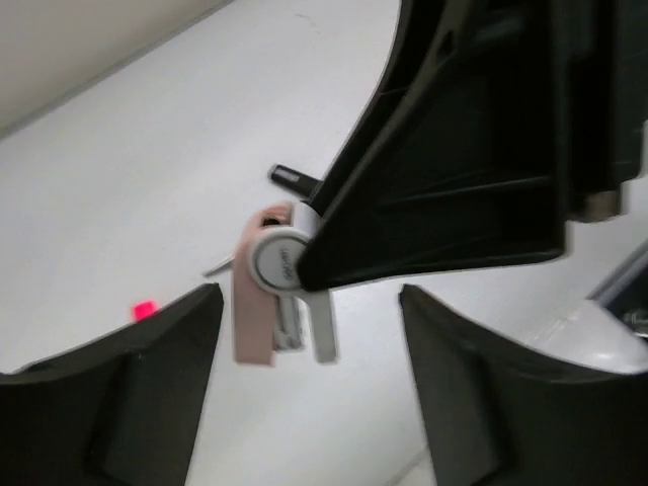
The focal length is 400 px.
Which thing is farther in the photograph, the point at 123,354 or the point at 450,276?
the point at 450,276

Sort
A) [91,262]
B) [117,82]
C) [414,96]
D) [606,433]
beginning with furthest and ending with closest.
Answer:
1. [117,82]
2. [91,262]
3. [414,96]
4. [606,433]

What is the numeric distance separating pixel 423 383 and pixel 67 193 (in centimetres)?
58.3

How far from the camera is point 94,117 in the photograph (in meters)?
0.595

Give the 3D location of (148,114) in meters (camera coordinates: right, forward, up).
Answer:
(-0.265, 0.585, 0.199)

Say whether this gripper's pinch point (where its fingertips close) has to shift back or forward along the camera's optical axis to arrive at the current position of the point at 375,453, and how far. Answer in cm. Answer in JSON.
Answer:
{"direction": "forward", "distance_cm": 22.5}

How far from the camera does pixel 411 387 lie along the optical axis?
1.295ft

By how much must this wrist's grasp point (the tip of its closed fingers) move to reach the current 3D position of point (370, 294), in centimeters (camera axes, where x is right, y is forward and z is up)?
(5.4, 28.9, -3.4)

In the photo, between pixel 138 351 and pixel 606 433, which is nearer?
pixel 606 433

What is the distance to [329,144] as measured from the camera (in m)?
0.527

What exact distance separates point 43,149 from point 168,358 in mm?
636

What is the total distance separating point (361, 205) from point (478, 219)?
3.6 centimetres

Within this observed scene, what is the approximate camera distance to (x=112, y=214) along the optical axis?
1.699ft

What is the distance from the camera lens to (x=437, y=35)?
0.356ft

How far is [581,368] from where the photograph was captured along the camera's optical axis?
73 mm

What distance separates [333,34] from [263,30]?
0.116 m

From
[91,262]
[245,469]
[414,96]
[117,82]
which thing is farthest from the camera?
[117,82]

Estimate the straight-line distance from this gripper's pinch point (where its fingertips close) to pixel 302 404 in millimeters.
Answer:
287

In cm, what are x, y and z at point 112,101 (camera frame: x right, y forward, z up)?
(-32.9, 60.4, 22.6)

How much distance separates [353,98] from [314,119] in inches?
2.55

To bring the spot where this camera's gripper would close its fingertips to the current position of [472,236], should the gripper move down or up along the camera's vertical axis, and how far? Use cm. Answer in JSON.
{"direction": "up", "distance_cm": 2.0}

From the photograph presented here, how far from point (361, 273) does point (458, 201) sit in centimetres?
3.8

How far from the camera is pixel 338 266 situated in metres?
0.131

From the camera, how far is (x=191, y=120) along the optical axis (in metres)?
0.570

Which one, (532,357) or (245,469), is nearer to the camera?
(532,357)

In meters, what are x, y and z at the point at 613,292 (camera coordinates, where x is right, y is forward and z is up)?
(0.301, 0.411, -0.045)

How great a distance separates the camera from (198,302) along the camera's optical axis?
12.3 centimetres
